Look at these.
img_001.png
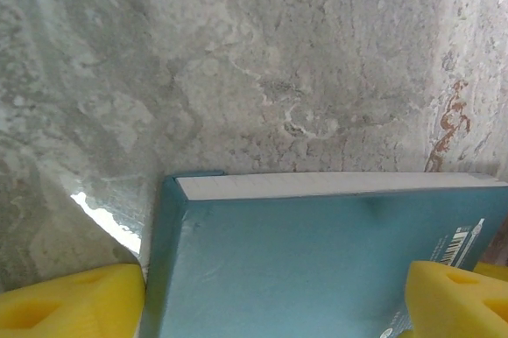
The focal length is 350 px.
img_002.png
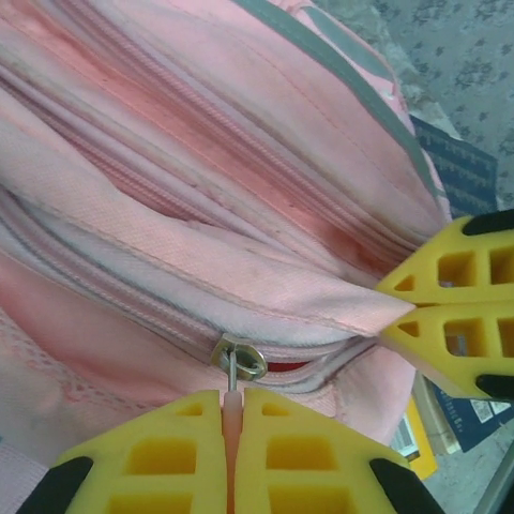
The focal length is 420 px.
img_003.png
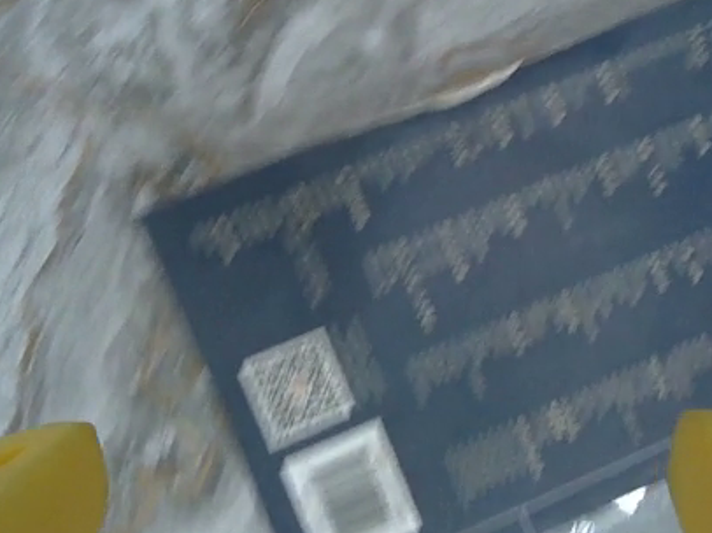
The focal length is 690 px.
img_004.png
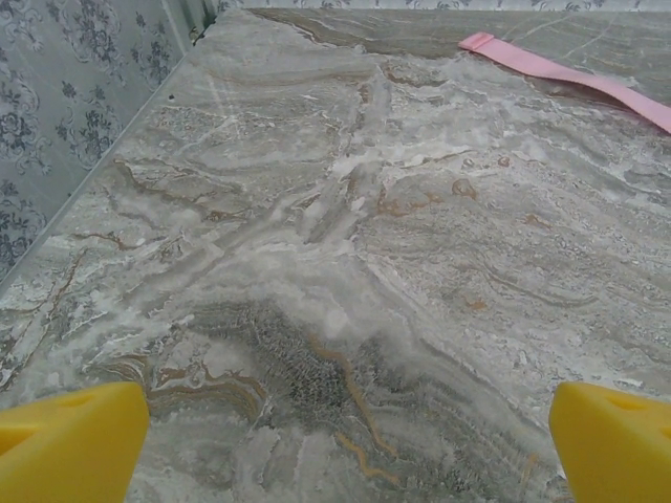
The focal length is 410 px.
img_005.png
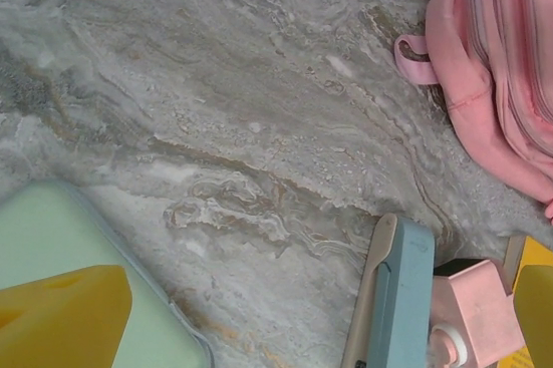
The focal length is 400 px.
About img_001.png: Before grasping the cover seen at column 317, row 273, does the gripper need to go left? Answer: No.
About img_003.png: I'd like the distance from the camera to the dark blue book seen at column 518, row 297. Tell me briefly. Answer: 199 millimetres or so.
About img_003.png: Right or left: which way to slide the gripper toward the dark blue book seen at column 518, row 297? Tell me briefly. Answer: Easy: right.
